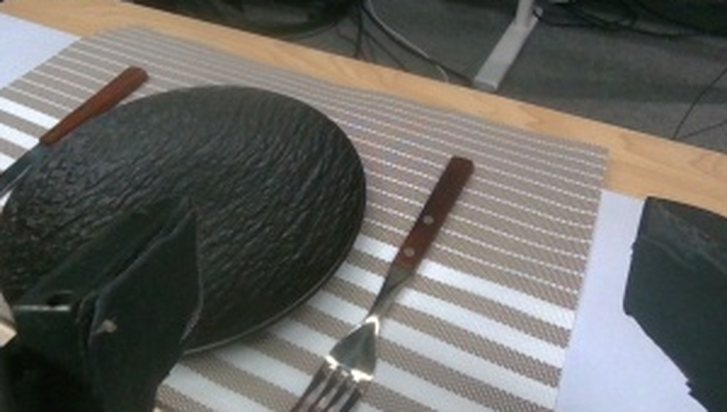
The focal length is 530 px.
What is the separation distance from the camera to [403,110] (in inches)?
16.05

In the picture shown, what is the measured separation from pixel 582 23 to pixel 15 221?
177.9 cm

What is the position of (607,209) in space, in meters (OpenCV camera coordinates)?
(0.152, 0.002, 0.328)

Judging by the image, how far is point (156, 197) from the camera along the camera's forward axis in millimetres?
324

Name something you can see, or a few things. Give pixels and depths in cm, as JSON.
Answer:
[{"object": "dark round plate", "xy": [233, 170], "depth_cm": 33.7}, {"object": "knife", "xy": [30, 161], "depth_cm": 35.3}, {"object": "fork", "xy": [393, 275], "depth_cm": 28.9}]

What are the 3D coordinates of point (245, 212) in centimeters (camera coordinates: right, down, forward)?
(-7.0, 0.3, 31.6)

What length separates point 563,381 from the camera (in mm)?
255

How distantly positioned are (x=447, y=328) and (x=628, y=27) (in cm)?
173.8

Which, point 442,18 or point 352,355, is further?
point 442,18

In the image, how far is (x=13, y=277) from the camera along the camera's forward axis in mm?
270

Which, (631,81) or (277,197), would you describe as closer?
(277,197)

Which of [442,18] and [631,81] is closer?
[631,81]

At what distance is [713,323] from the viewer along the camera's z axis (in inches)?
3.01

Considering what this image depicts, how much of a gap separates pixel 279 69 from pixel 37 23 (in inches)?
10.74

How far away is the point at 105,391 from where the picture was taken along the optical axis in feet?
0.21

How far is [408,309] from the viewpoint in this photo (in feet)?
0.92

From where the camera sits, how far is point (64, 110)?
0.40 m

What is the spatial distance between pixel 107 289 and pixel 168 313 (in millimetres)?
16
